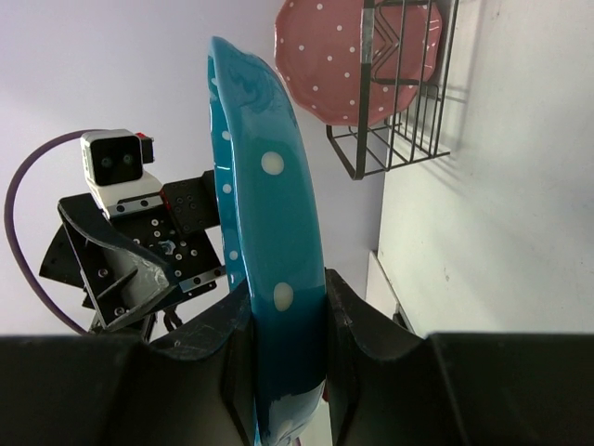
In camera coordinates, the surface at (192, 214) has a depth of 0.305 m.
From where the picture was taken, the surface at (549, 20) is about 0.256 m away.
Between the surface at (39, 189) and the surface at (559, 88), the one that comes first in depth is the surface at (559, 88).
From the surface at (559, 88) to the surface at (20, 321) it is 0.986 m.
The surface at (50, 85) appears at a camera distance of 0.616 m.
